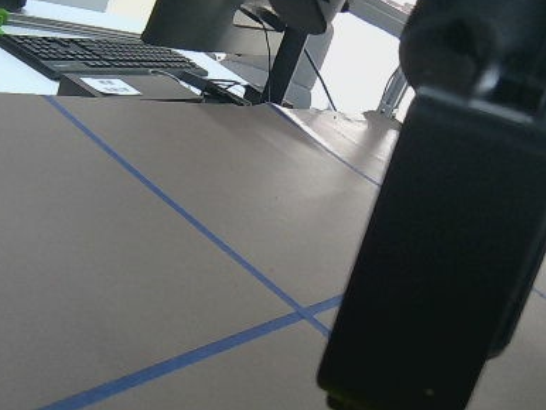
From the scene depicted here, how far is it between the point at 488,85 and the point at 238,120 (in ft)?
2.680

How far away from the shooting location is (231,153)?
0.845m

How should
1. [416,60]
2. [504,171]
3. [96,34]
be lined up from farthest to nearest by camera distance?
1. [96,34]
2. [416,60]
3. [504,171]

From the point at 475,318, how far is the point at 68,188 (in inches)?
21.72

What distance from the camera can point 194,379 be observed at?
45.9 cm

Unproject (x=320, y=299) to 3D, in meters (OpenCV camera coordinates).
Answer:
(0.042, 0.083, 0.607)

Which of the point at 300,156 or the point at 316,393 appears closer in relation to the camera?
the point at 316,393

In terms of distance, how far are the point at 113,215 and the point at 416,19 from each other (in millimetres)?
486

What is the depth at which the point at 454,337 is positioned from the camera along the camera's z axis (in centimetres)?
13.2

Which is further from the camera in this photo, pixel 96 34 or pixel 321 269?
pixel 96 34

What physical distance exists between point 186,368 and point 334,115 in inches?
29.48

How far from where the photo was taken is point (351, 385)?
14.1cm

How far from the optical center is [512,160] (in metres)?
0.124

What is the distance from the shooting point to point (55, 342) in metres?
0.450

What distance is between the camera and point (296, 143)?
3.141ft

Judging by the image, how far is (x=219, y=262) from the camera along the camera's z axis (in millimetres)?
607

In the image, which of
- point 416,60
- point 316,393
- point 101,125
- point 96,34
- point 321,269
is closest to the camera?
point 416,60

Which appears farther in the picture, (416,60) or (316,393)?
(316,393)

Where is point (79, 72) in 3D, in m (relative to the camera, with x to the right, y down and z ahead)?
(-0.274, -0.188, 1.043)

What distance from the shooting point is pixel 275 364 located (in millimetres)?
503

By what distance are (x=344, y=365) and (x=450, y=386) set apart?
0.022 meters

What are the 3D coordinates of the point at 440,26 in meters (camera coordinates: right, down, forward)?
(0.039, -0.041, 0.159)

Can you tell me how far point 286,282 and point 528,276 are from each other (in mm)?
481
